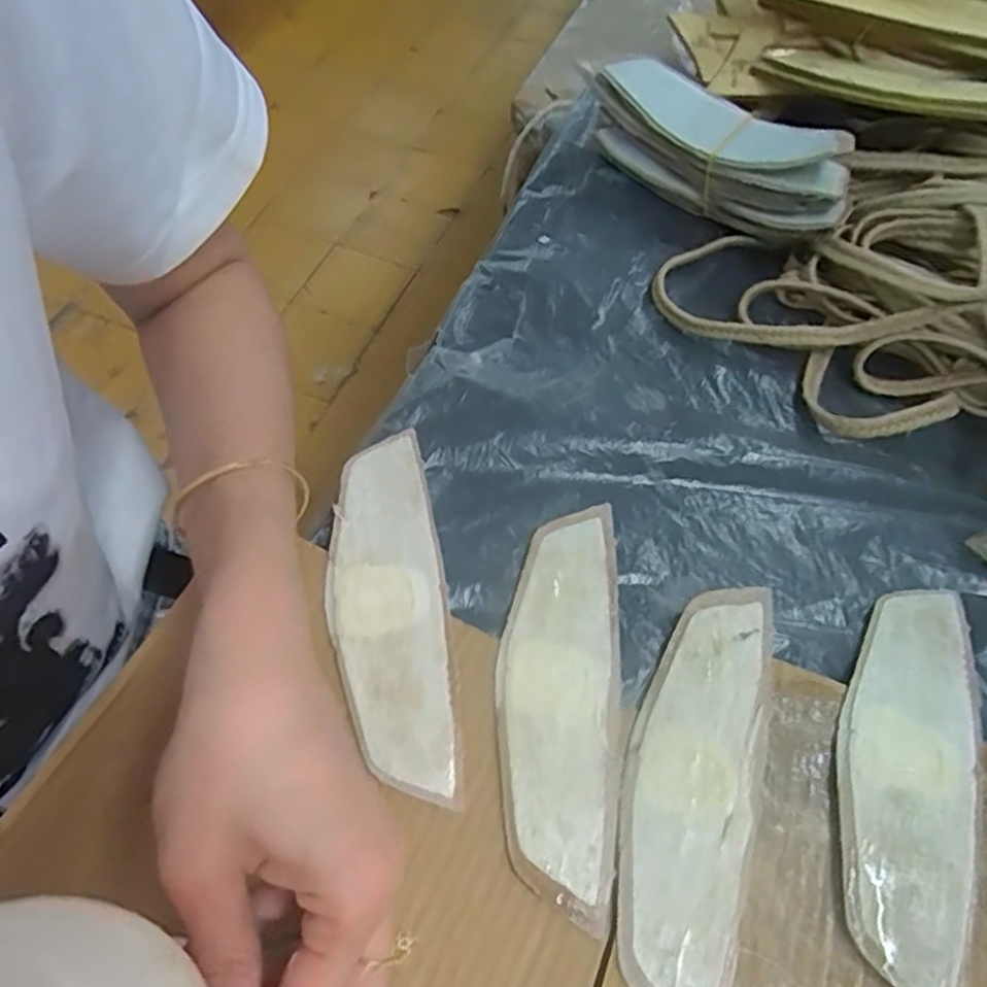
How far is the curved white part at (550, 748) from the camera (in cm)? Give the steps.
Edges: (596, 506), (596, 938)
Physical size ~ 18.6 cm
Apparent size = 938 - 506 = 432 px
Focal length ~ 700 px
Depth = focal length * physical size / apparent size = 700 * 18.6 / 432 = 30.1 cm
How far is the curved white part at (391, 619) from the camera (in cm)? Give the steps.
Edges: (403, 430), (429, 802)
Physical size ~ 16.8 cm
Apparent size = sqrt((429 - 403)**2 + (802 - 430)**2) = 373 px
Depth = focal length * physical size / apparent size = 700 * 16.8 / 373 = 31.5 cm
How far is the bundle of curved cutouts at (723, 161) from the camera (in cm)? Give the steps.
Edges: (593, 87), (849, 186)
Physical size ~ 17.4 cm
Apparent size = sqrt((849 - 593)**2 + (186 - 87)**2) = 274 px
Depth = focal length * physical size / apparent size = 700 * 17.4 / 274 = 44.5 cm
